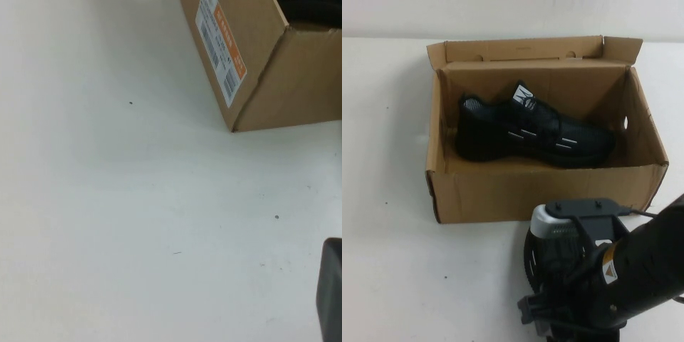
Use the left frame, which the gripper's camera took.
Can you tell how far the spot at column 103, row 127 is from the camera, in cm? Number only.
40.0
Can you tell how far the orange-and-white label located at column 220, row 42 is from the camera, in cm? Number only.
41.2
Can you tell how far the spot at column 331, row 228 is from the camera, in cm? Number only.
39.3
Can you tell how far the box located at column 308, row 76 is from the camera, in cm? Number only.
36.9
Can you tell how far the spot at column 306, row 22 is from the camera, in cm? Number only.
50.2
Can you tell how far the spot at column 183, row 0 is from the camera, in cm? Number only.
48.6
